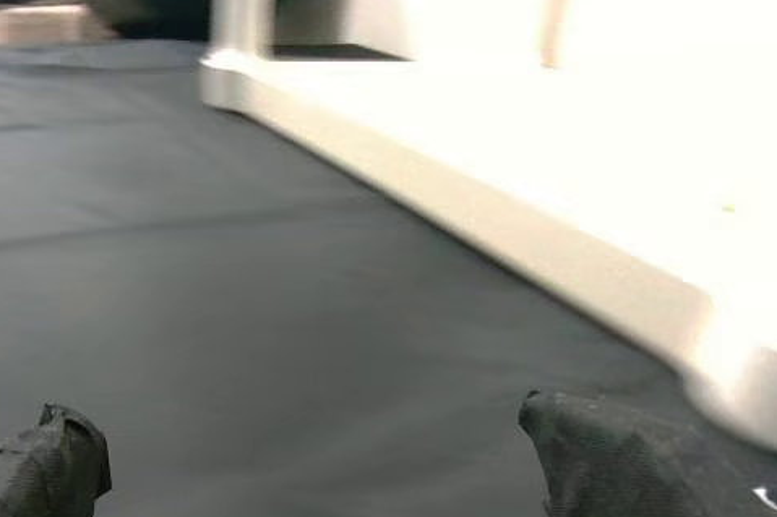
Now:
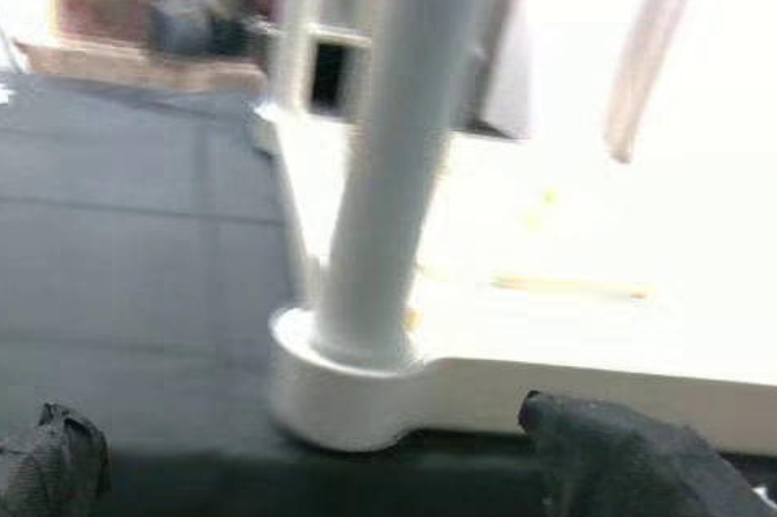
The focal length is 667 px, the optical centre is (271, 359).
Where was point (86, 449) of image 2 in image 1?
on the gripper
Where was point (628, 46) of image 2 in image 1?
out of view
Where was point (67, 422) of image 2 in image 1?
on the gripper
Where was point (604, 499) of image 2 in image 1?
on the gripper
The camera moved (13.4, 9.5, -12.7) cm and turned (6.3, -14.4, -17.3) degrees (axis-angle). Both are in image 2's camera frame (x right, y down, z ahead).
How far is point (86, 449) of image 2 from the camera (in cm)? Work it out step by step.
Same point in image 1: it moves with the camera, so can't triangulate
Depth ≈ 9.6 cm
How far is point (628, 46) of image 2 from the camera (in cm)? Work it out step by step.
Same point in image 1: out of view, so can't triangulate
Depth ≈ 80.3 cm
